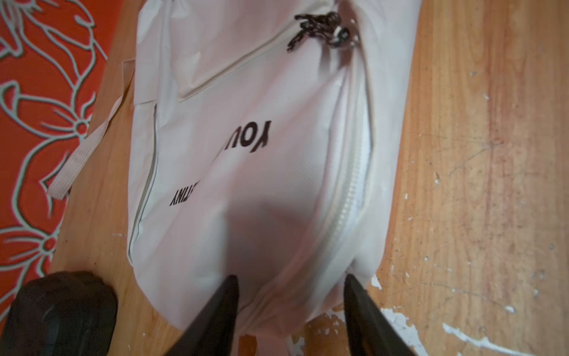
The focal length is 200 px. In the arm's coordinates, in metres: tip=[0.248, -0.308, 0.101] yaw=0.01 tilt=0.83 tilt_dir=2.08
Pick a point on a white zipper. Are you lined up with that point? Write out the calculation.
White zipper: at (347, 190)
Where the gripper would land, going straight down: (333, 258)
Error right in the image ≈ 0.032 m
Error up in the image ≈ 0.039 m
Image right, in the arm's axes = (cos(yaw), sin(yaw)) = (cos(0.01), sin(0.01)) = (1.000, 0.010)
Image up, in the arm's axes = (-sin(yaw), cos(yaw)) = (-0.010, 1.000)
Move = error right × image right + error up × image up = 0.032 × (1.000, 0.010) + 0.039 × (-0.010, 1.000) = (0.032, 0.039) m
Goal = tip + move = (0.248, -0.308) + (0.032, 0.039) = (0.280, -0.269) m
Distance to move = √(0.032² + 0.039²) = 0.050 m
Lined up (within 0.02 m)? 0.050 ≥ 0.02, so no
